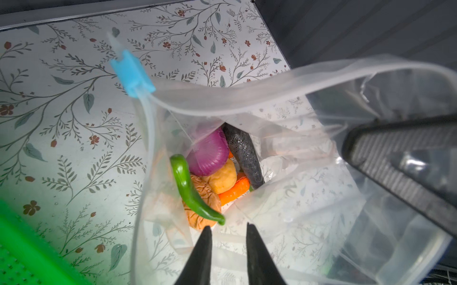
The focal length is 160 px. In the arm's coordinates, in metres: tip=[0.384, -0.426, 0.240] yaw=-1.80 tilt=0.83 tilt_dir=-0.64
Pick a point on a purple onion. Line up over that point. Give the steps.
Purple onion: pixel (208, 155)
Spot straight below the gripper: (192, 215)
Offset right in the image: about 0.022 m
Offset up in the image: about 0.067 m
Image right, in the arm's axes = (cos(yaw), sin(yaw)) = (cos(-1.80), sin(-1.80)) = (-0.227, -0.974)
Image up, in the arm's axes = (-sin(yaw), cos(yaw)) = (0.974, -0.227)
Move = offset right * image right + offset up * image up = 0.022 * (-0.227, -0.974) + 0.067 * (0.974, -0.227) = (0.060, -0.037) m
Target = tip + move = (0.384, -0.426) + (0.060, -0.037) = (0.444, -0.463) m
Distance to move = sqrt(0.060^2 + (-0.037)^2) = 0.070 m
Lined up before moving (within 0.02 m)? 0.070 >= 0.02, so no
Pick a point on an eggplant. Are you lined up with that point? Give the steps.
Eggplant: pixel (238, 139)
Spot straight below the gripper: (192, 215)
Offset right in the image: about 0.077 m
Offset up in the image: about 0.099 m
Image right, in the arm's axes = (cos(yaw), sin(yaw)) = (cos(-1.80), sin(-1.80)) = (-0.227, -0.974)
Image up, in the arm's axes = (-sin(yaw), cos(yaw)) = (0.974, -0.227)
Move = offset right * image right + offset up * image up = 0.077 * (-0.227, -0.974) + 0.099 * (0.974, -0.227) = (0.079, -0.097) m
Target = tip + move = (0.384, -0.426) + (0.079, -0.097) = (0.463, -0.523) m
Distance to move = sqrt(0.079^2 + (-0.097)^2) = 0.125 m
Lined up (within 0.02 m)? 0.125 >= 0.02, so no
